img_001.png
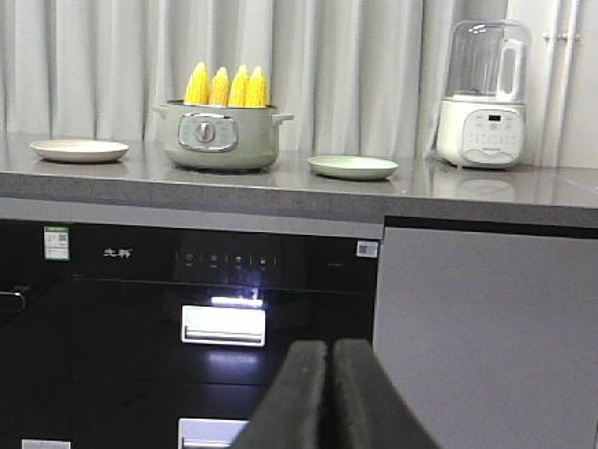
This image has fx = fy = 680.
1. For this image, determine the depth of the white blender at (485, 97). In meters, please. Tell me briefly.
Roughly 1.7 metres.
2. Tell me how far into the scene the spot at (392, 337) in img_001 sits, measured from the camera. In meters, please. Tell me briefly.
Depth: 1.3 metres.
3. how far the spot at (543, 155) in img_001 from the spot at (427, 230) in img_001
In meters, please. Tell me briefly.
Around 0.8 metres.
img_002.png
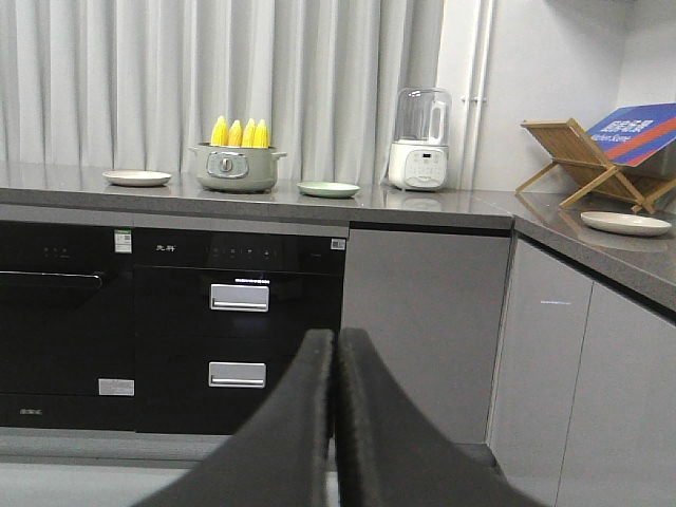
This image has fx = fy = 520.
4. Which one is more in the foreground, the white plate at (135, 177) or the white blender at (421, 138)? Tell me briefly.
It's the white plate.
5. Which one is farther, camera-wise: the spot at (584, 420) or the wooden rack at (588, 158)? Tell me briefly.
The more distant is the wooden rack at (588, 158).
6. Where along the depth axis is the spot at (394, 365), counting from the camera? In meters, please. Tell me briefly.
1.6 metres from the camera.
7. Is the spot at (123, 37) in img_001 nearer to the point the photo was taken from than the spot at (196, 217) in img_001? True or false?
False
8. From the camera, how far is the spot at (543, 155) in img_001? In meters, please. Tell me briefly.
Its depth is about 1.9 metres.
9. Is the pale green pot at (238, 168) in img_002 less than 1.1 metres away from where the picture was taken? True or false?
False
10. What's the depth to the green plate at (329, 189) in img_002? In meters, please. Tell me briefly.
1.6 metres, roughly.
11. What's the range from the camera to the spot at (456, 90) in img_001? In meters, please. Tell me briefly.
It's 1.8 metres away.
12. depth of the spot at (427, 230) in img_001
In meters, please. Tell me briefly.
1.3 metres from the camera.
